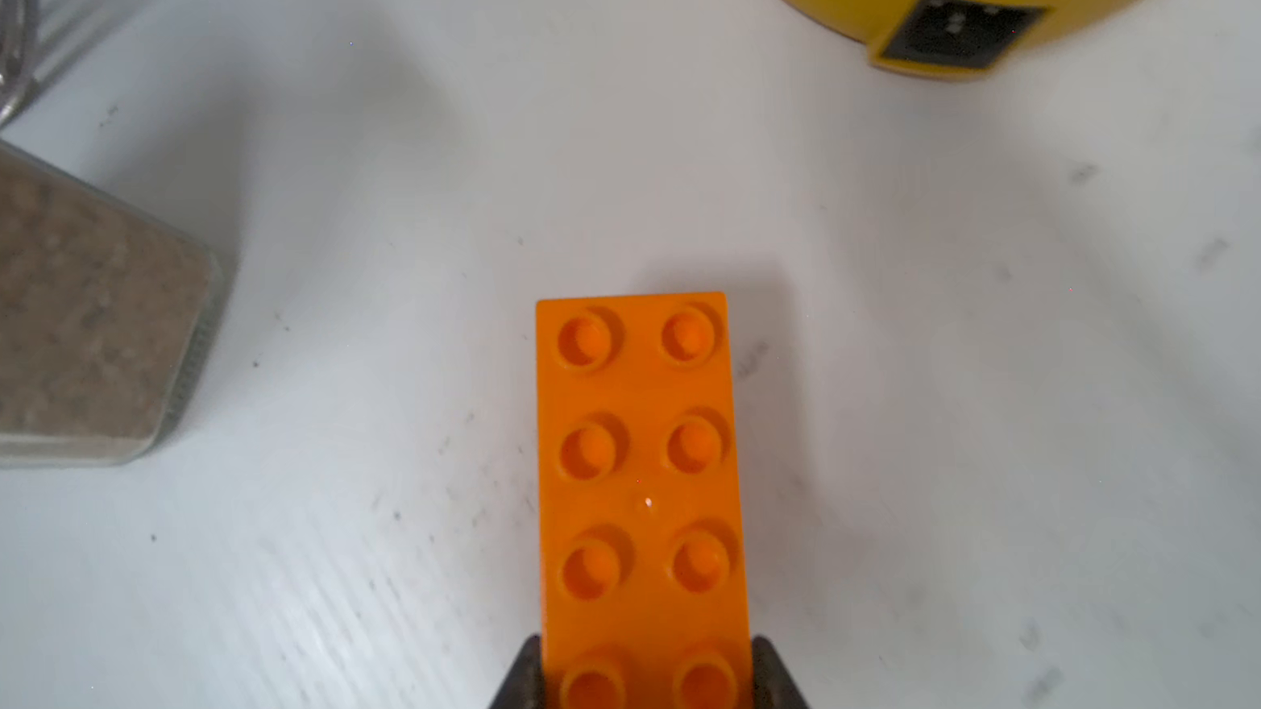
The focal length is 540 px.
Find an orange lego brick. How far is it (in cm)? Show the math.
Pixel: (649, 665)
Endpoints: (540, 522), (739, 512)
Size in the image = √((739 - 540)² + (522 - 512)²) = 199 px
Actual size ≈ 3.1 cm
Depth = focal length × actual size / size in the image = 540 × 3.1 / 199 = 8.4 cm
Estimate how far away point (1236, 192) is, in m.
0.154
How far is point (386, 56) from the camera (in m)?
0.143
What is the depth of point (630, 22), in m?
0.149
